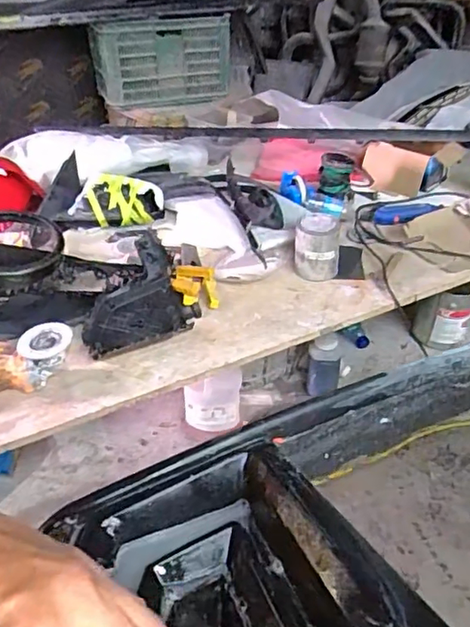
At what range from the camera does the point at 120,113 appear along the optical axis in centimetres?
222.8

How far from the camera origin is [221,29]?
2117mm

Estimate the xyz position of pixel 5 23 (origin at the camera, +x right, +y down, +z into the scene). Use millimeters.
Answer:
(-805, -1018, 1937)

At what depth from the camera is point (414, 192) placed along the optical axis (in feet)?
5.707

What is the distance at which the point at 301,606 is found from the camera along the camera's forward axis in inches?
12.27

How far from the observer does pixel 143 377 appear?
3.565 ft

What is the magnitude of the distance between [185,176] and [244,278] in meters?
0.475

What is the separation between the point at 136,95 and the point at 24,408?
151.0 cm

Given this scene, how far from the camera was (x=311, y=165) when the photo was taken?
1887 mm

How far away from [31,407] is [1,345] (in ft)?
0.535

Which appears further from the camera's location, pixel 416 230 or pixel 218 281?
pixel 416 230

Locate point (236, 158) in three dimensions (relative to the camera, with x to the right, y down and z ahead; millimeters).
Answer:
(5, -573, 2041)

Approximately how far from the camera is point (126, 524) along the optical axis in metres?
0.357

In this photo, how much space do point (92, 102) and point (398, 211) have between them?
1.671 metres

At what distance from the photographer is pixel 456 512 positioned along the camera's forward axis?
1.307m

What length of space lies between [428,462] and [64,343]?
949 millimetres

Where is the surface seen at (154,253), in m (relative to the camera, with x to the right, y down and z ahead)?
(-0.187, -0.139, 1.292)

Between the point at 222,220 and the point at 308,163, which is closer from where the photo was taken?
the point at 222,220

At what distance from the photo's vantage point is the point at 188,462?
37.3 cm

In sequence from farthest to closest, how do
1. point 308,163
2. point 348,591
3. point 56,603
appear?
point 308,163, point 348,591, point 56,603

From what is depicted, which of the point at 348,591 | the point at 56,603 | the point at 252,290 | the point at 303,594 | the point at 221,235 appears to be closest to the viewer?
the point at 56,603

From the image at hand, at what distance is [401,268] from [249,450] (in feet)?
3.569

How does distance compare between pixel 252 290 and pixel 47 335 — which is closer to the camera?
pixel 47 335
